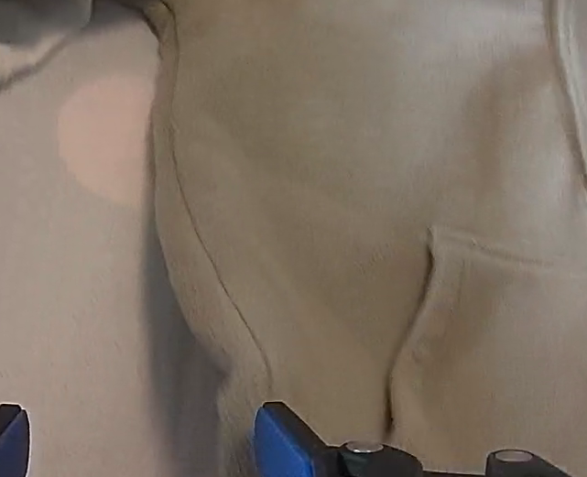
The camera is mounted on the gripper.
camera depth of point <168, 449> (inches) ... 9.5
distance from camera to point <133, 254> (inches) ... 10.8
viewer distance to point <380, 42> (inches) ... 13.1
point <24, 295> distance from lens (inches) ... 9.9
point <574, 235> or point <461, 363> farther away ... point <574, 235>
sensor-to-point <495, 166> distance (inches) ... 12.6
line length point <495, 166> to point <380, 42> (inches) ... 3.2
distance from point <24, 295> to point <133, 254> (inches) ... 1.9
